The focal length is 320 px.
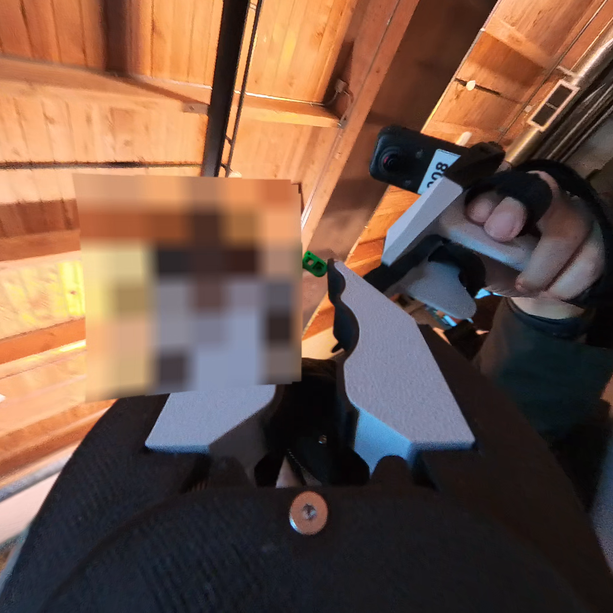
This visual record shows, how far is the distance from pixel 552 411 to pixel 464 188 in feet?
0.852

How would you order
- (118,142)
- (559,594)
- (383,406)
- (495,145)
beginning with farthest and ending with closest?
(118,142) > (495,145) > (383,406) > (559,594)

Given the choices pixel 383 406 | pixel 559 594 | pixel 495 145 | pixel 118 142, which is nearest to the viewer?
pixel 559 594

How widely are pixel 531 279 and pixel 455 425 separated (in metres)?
0.166

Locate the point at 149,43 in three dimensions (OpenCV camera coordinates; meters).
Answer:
(-1.043, -1.760, 2.091)

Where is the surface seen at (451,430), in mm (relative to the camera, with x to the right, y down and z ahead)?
(30, 25, 67)

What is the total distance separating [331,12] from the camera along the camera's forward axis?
2576 millimetres

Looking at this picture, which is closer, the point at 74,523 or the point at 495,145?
the point at 74,523

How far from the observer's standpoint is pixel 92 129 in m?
2.283

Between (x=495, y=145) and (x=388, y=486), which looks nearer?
(x=388, y=486)

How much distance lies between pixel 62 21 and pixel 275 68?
1.486m

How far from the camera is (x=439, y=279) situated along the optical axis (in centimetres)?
20.2

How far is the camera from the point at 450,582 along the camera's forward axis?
0.147 feet

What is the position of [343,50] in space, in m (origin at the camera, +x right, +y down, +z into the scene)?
(0.354, -2.421, 2.907)

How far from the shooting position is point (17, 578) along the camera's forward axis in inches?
1.98

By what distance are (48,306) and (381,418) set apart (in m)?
4.071

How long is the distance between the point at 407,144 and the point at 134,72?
8.991 ft

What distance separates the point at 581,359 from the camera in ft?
0.886

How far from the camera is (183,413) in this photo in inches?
2.83

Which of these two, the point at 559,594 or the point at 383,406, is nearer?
the point at 559,594

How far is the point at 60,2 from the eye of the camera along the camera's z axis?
1.730 meters

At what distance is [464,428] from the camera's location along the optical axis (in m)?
0.067

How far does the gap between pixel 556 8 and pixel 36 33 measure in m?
6.129
